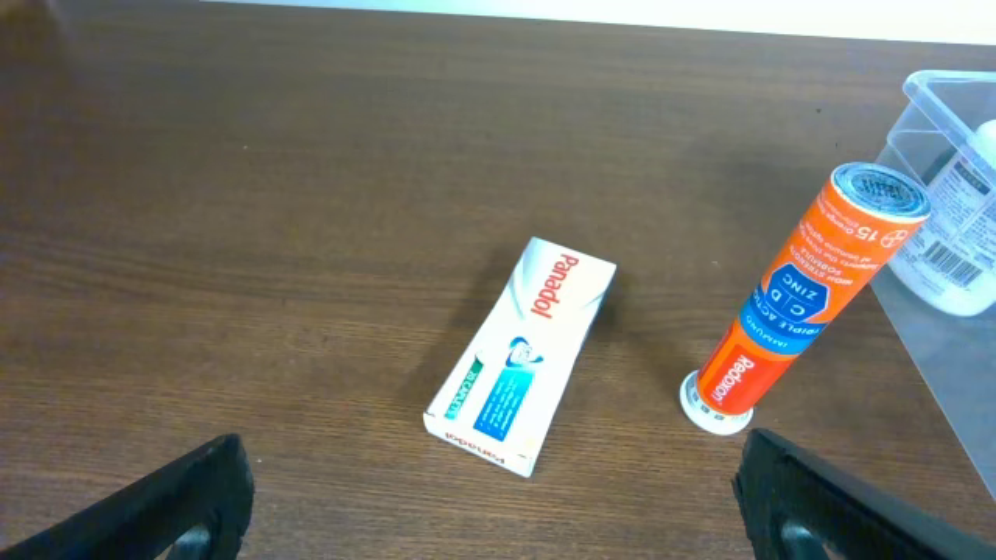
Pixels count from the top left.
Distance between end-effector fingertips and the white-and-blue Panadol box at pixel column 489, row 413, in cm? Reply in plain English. Distance from the claw tips to the white-and-blue Panadol box at pixel column 489, row 413 is estimated at 12.1 cm.
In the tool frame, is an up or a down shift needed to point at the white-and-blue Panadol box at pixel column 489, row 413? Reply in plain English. In the gripper frame, the vertical direction toward the white-and-blue Panadol box at pixel column 489, row 413 is down.
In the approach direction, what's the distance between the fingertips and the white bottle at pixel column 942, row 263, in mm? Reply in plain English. In the gripper's forward direction, the gap from the tips to the white bottle at pixel column 942, row 263 measures 165 mm.
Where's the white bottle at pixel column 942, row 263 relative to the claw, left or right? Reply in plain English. The side of the gripper that the white bottle at pixel column 942, row 263 is on is the right.
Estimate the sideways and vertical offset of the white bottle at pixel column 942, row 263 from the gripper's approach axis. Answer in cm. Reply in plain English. In the gripper's frame, pointing the fingers straight at the white bottle at pixel column 942, row 263 calls for a shift of 22.8 cm to the right and 3.3 cm down.
